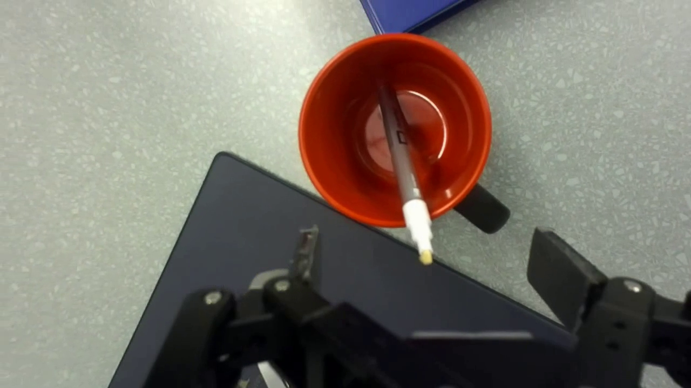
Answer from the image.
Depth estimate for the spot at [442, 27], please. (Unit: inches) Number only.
9.8

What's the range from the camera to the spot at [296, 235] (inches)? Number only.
10.9

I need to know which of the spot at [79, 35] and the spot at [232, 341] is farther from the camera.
spot at [79, 35]

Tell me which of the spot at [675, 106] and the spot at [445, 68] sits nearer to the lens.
spot at [445, 68]

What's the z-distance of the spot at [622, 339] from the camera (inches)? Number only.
3.4

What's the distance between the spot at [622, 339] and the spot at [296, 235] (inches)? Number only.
8.4

